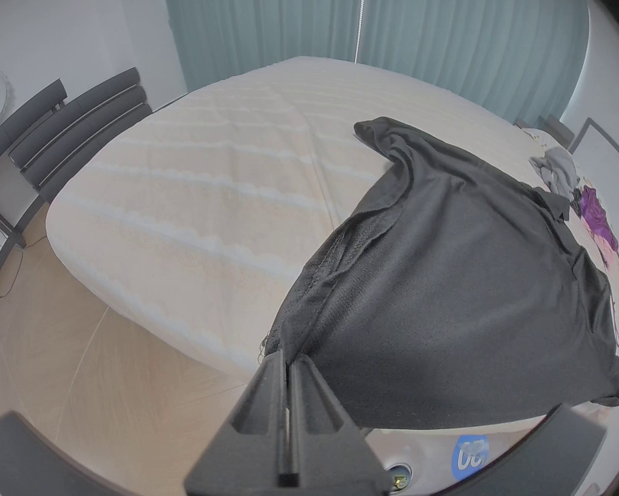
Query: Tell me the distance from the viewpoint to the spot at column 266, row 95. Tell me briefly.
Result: The spot at column 266, row 95 sits 14.9 in from the camera.
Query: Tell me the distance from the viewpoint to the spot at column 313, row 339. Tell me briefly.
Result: The spot at column 313, row 339 sits 4.4 in from the camera.
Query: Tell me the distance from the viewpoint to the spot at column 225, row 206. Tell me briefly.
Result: The spot at column 225, row 206 sits 7.2 in from the camera.
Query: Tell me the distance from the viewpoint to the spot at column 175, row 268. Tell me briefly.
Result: The spot at column 175, row 268 sits 5.7 in from the camera.
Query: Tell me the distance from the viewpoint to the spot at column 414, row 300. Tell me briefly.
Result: The spot at column 414, row 300 sits 5.2 in from the camera.
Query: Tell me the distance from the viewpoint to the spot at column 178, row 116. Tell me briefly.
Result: The spot at column 178, row 116 sits 12.6 in from the camera.
